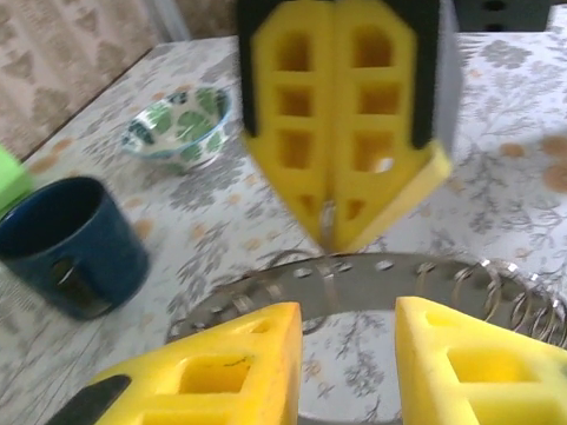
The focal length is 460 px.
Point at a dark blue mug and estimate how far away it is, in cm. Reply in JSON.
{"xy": [67, 239], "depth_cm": 31.8}
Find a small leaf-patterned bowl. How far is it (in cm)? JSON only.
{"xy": [177, 133], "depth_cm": 53.4}
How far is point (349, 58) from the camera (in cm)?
10.6
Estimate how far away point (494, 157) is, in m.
0.41
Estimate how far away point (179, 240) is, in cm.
42.0
